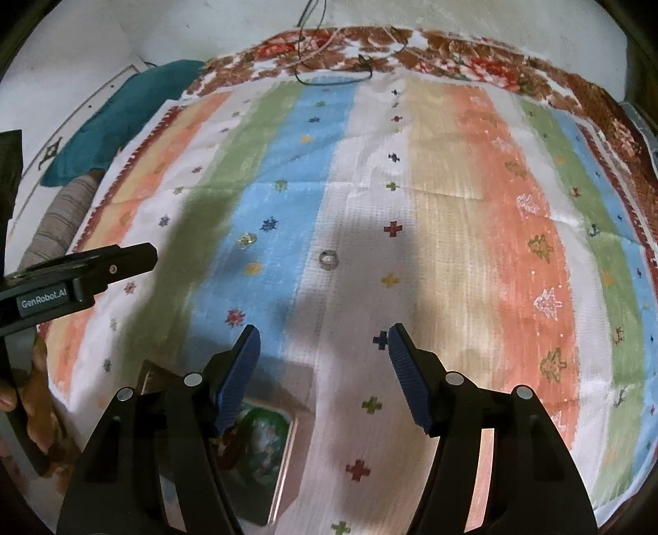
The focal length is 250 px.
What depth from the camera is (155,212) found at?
341 mm

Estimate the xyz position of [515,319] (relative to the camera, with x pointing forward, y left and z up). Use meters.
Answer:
(0.195, -0.184, -0.049)

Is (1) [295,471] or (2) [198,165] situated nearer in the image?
(1) [295,471]

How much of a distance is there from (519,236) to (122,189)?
73.6 cm

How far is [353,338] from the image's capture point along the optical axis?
213 mm

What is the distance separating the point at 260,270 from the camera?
0.262 m

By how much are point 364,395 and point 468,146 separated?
36.2 cm

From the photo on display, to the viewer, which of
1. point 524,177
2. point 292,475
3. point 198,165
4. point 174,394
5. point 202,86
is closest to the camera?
point 174,394

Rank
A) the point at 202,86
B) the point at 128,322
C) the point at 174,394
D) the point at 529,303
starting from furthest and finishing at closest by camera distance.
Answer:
the point at 202,86 → the point at 128,322 → the point at 529,303 → the point at 174,394

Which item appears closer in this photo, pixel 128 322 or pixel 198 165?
pixel 128 322

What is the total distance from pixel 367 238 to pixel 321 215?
0.201ft

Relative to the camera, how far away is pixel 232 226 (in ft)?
0.979

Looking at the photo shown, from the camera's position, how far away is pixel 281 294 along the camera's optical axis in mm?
244

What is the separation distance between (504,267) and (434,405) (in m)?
0.219

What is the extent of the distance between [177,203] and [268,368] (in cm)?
29.7

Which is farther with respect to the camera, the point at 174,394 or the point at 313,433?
the point at 313,433

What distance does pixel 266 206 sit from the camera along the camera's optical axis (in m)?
0.304

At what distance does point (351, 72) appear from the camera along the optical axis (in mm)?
483

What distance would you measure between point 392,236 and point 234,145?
32.6 cm

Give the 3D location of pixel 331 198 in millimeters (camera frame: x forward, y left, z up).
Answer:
(290, -4, 83)

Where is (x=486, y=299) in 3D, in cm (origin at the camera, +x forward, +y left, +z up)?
(20.9, -15.3, -2.9)

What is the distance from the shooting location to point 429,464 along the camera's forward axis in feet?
0.485

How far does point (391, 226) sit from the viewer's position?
0.259 meters
